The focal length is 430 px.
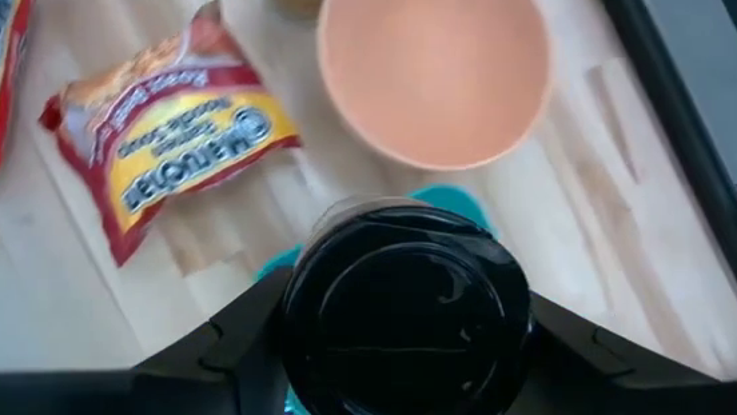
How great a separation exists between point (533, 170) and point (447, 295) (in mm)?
308

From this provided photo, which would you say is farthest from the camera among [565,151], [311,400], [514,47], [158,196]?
[565,151]

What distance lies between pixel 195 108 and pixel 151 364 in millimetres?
216

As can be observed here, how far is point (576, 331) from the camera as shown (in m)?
0.072

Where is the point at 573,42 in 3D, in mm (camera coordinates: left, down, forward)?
(-173, -140, 373)

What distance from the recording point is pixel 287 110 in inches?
12.30

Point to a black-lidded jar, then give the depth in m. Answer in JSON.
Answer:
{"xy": [403, 324], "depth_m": 0.075}

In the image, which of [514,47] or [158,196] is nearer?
[158,196]

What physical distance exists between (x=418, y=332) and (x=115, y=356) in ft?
0.895

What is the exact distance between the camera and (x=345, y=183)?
318mm

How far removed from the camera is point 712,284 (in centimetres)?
38.5

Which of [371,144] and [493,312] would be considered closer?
[493,312]

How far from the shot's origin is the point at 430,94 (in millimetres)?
326

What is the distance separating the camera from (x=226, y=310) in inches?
3.07

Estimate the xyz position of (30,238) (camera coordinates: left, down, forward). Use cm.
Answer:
(21.8, 2.0, 26.6)

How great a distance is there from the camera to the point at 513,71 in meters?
0.297

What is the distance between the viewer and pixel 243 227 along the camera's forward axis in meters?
0.298

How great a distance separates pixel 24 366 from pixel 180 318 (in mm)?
97
